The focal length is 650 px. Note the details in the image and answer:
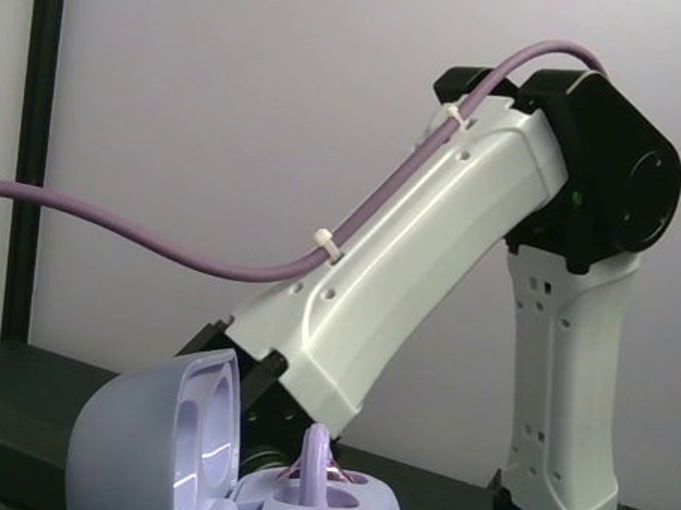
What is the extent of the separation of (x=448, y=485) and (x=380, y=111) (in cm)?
45.2

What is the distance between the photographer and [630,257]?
0.379m

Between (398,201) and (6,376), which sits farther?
(6,376)

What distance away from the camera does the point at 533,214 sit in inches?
14.78

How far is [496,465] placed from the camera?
81.8 centimetres

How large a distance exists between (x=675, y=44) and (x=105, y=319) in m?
0.811

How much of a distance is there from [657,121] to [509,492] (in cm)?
46.9

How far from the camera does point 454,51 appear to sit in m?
0.773

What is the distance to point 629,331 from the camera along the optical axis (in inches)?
29.97

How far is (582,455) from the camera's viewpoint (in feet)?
1.381

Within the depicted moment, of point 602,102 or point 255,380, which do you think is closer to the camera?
point 255,380

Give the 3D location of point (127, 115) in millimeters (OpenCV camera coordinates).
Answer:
(-299, -196, 895)

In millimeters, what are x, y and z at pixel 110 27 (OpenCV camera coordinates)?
(-323, -319, 886)

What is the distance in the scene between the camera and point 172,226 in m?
0.897

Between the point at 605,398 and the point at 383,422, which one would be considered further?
the point at 383,422

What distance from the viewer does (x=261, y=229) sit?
862mm

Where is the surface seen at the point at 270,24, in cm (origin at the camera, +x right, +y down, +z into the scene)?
(-9.1, -29.7, 82.6)

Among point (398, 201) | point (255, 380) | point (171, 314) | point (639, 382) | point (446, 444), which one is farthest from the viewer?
point (171, 314)

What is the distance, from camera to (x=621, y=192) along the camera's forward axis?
340mm

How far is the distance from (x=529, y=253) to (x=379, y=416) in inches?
19.91

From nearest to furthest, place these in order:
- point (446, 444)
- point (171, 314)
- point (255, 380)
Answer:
point (255, 380) < point (446, 444) < point (171, 314)

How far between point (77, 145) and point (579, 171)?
2.583 ft

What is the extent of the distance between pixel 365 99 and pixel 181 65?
10.29 inches
